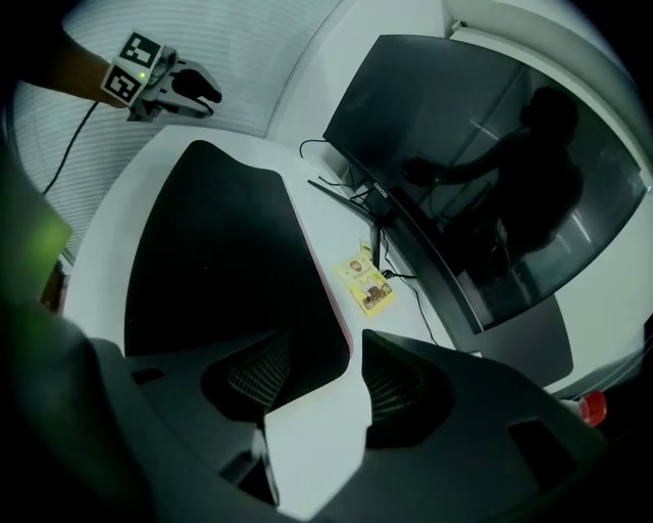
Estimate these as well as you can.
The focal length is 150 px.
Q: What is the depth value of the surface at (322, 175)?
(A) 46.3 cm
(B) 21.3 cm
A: A
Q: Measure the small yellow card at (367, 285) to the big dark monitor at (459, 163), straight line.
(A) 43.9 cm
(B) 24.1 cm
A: B
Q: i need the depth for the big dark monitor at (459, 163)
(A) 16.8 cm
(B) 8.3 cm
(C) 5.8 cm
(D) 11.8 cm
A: A
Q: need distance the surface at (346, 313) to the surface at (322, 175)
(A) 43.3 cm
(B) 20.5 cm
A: A
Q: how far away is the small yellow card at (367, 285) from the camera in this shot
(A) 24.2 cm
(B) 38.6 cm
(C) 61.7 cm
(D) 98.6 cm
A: A
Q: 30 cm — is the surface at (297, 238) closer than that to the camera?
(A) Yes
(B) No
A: A
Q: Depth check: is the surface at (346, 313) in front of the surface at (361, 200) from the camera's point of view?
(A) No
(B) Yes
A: B
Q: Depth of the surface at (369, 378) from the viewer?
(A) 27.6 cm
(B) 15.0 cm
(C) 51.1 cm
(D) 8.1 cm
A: D
